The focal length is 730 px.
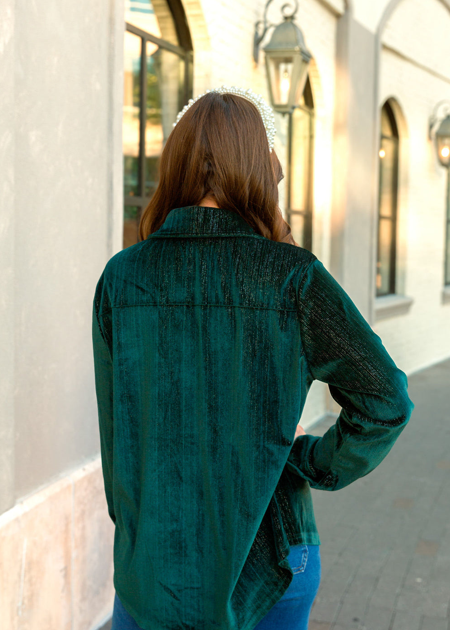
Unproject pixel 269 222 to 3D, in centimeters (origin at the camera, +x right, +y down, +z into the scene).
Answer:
(9, -19, 147)

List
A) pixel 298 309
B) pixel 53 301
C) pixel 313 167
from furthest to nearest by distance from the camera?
pixel 313 167, pixel 53 301, pixel 298 309

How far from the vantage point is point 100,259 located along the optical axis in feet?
10.0

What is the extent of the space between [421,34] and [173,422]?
29.9 feet

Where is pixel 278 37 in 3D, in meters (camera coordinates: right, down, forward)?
(0.38, -1.95, 5.16)

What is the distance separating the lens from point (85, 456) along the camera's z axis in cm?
300

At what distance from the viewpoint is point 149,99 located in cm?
443

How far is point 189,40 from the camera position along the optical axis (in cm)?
471

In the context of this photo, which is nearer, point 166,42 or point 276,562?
point 276,562

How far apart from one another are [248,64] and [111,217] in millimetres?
2609

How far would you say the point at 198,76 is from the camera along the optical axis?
15.4ft

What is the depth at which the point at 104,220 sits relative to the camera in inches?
121

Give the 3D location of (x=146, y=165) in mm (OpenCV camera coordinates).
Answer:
(-475, -898, 4399)

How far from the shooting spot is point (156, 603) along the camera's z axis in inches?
56.3

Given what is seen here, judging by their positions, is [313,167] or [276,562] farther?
[313,167]

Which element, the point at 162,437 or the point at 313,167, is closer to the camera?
the point at 162,437

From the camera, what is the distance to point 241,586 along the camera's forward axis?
145 cm

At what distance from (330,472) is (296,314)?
0.37 meters

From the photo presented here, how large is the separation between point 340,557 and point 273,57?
11.1 ft

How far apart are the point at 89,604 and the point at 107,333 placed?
6.07 feet

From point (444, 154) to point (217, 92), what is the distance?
910cm

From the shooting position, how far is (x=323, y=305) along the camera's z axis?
4.40ft

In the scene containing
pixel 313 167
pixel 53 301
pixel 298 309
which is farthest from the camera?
pixel 313 167
